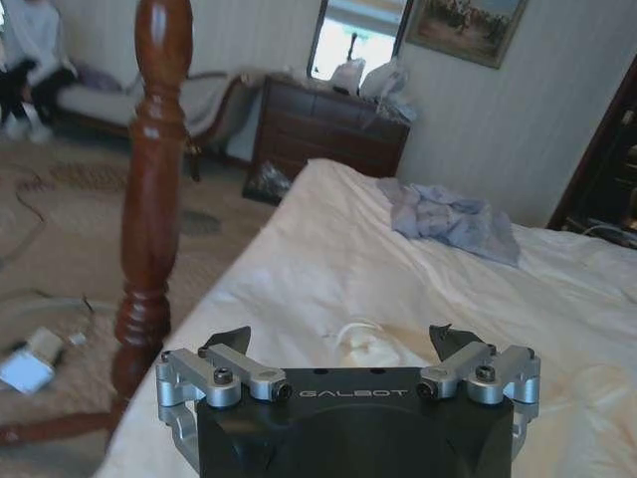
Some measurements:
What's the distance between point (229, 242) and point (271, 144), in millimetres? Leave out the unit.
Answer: 1173
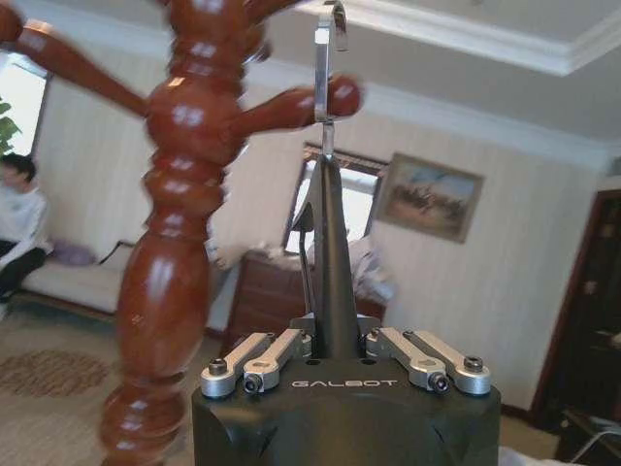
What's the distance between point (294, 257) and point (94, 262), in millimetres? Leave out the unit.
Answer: 1809
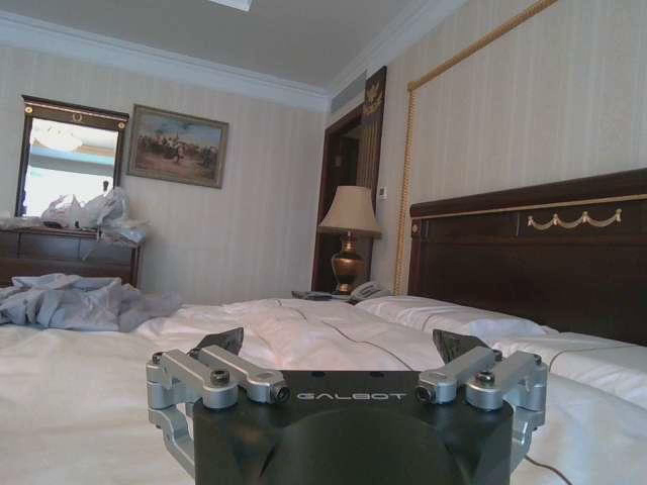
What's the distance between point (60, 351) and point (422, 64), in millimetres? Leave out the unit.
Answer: 2441
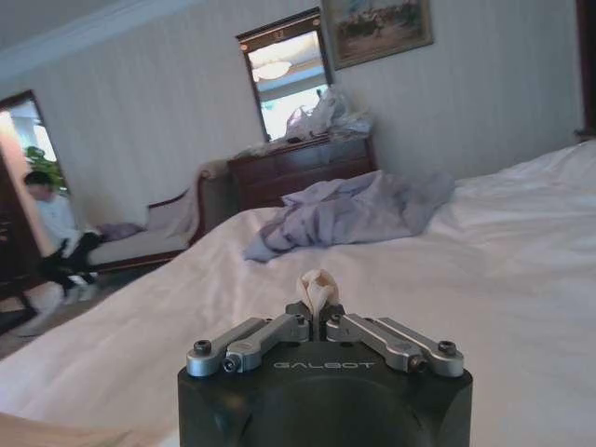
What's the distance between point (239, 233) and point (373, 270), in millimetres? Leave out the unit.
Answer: 649
